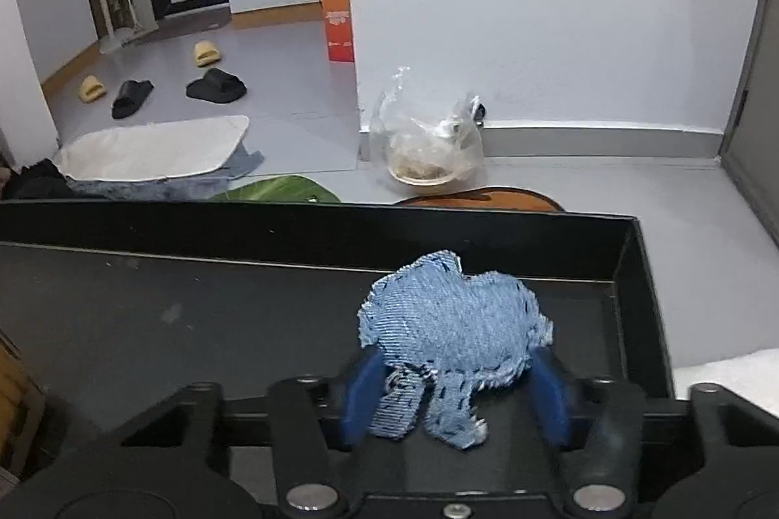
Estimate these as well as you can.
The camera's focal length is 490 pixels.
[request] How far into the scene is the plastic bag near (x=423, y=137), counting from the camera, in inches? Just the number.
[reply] 36.7
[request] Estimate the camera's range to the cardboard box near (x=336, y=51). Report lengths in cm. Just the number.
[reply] 156.0
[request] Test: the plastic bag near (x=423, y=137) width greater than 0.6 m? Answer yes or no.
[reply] No
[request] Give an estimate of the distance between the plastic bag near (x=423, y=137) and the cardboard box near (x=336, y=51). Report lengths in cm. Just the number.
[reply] 84.9
